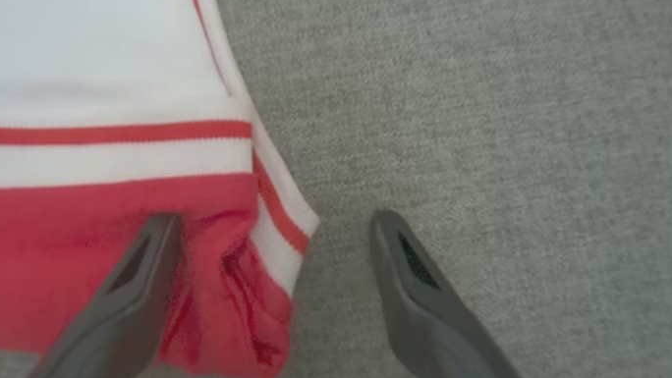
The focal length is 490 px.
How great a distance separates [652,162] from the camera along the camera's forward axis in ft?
0.360

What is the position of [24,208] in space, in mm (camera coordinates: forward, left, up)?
(99, 68, -4)

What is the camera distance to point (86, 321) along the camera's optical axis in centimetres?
7.4

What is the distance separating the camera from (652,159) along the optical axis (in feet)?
0.361

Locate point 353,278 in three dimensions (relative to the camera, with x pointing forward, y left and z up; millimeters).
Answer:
(102, -4, -19)

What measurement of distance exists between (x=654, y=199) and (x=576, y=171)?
1.7cm

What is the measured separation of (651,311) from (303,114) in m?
0.084

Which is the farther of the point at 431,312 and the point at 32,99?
the point at 32,99

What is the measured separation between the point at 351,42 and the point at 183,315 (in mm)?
72

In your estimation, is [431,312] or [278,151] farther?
[278,151]

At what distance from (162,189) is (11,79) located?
0.048 meters

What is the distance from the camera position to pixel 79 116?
0.106 meters

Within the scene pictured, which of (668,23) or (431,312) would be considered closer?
(431,312)

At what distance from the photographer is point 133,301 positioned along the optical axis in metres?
0.079

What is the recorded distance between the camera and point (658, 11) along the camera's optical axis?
11.8 centimetres

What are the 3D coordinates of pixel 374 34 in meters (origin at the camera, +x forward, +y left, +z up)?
(0.114, -0.009, 0.035)

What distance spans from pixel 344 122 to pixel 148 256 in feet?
0.166

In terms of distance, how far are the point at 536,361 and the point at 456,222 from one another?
0.033 metres

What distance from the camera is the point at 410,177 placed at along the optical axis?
10.7cm

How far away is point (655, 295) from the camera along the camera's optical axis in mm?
104

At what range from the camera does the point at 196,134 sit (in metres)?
0.105
